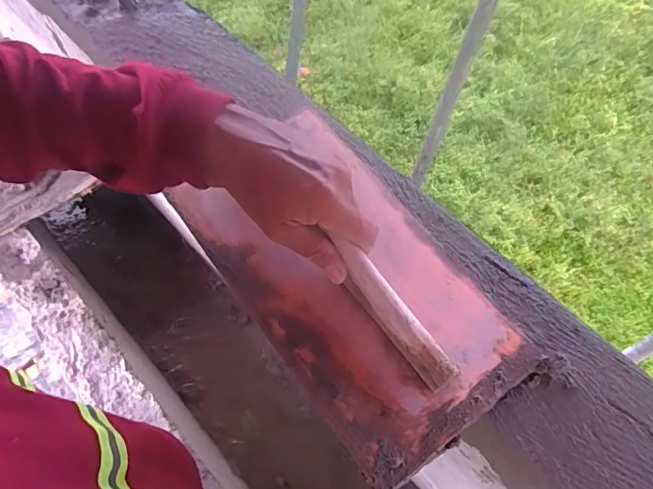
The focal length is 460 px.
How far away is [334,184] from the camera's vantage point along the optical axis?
1.093ft

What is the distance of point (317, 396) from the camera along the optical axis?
0.338 metres

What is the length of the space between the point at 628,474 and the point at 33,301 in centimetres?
92.4

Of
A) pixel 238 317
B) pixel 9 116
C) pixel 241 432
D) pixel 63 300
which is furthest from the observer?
pixel 238 317

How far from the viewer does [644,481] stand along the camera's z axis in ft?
1.024

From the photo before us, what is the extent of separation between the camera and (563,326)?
373 mm

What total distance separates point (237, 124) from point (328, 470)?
801 millimetres

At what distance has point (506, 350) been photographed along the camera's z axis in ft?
1.160

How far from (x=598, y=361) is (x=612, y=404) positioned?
0.034 meters

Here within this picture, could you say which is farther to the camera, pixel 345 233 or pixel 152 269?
pixel 152 269

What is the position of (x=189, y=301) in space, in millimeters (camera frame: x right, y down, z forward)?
(-331, 141, 1130)

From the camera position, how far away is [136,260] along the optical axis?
117.6 cm

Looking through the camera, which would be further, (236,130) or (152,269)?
(152,269)

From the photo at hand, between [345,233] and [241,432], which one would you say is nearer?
[345,233]

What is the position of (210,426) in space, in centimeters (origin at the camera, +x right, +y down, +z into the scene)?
(-25.0, 39.9, 99.3)

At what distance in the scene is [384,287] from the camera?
33.8 centimetres

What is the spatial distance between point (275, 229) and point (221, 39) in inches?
12.46

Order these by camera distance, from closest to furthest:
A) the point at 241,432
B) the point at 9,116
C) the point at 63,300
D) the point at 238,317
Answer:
1. the point at 9,116
2. the point at 63,300
3. the point at 241,432
4. the point at 238,317

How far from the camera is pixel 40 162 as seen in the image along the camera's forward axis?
0.358m

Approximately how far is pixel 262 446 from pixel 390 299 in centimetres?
77.6

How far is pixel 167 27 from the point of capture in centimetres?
56.5

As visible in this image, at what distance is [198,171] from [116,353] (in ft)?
1.900

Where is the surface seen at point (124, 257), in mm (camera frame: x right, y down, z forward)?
(-504, 35, 1184)
